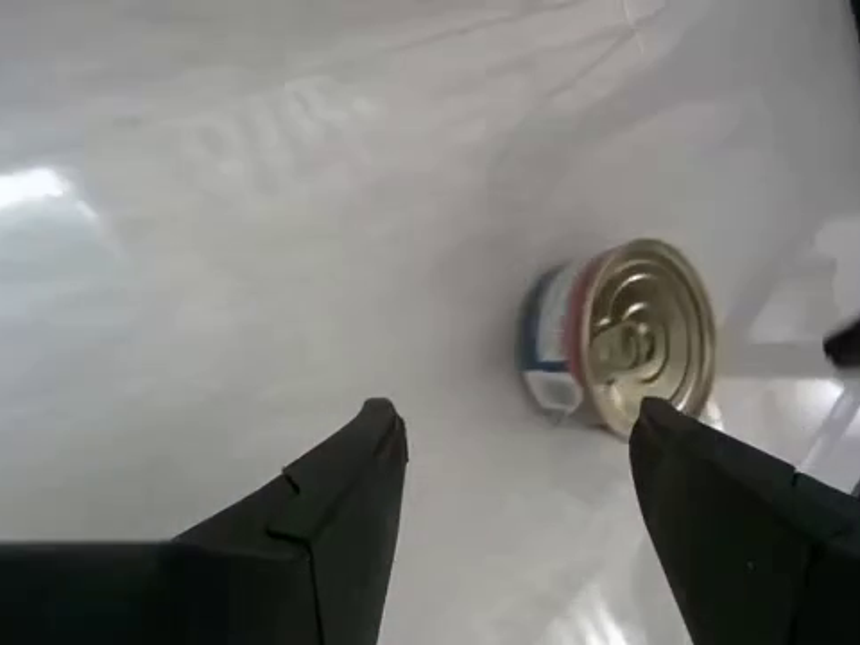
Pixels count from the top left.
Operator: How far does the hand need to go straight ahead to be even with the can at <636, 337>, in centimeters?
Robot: around 12.6 cm
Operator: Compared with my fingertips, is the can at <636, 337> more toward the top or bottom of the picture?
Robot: top
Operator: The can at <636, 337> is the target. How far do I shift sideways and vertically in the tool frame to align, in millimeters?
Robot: right: 61 mm / down: 30 mm
